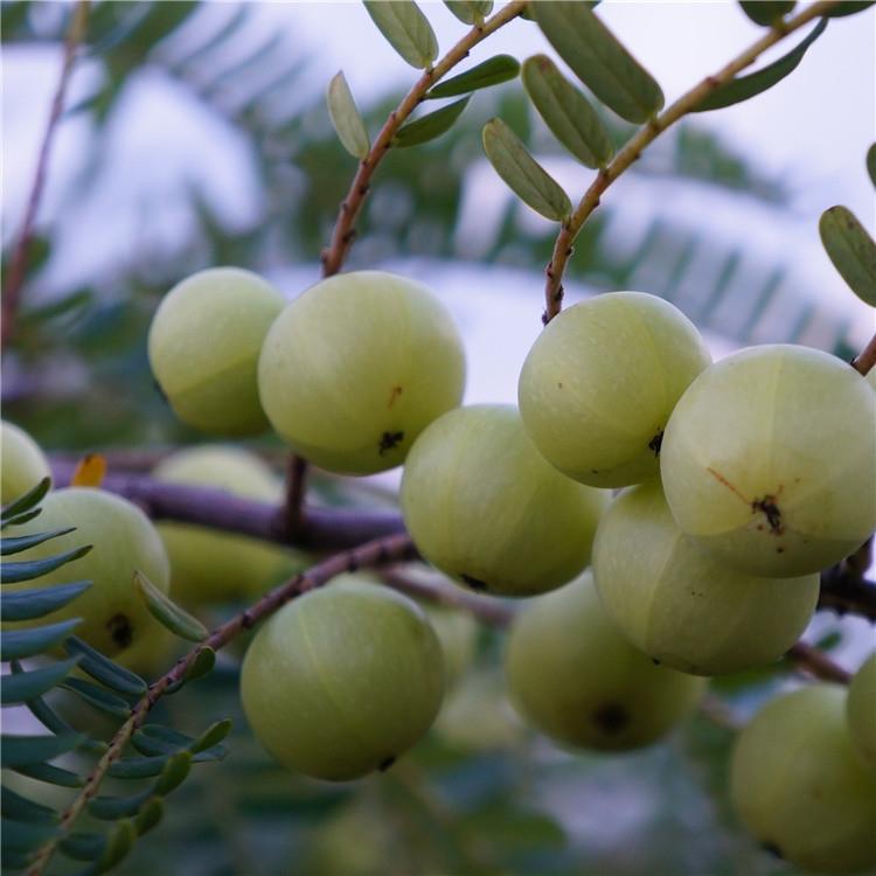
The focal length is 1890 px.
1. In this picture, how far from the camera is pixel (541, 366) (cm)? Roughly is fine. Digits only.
21
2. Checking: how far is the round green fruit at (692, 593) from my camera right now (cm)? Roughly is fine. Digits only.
21
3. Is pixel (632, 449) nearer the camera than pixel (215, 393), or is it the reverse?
pixel (632, 449)
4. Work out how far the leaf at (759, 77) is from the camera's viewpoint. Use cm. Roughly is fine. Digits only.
20
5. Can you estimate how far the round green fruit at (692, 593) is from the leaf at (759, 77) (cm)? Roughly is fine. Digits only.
6
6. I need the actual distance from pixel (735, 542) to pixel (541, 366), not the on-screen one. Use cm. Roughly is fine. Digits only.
3
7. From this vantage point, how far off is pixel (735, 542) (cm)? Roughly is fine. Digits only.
20
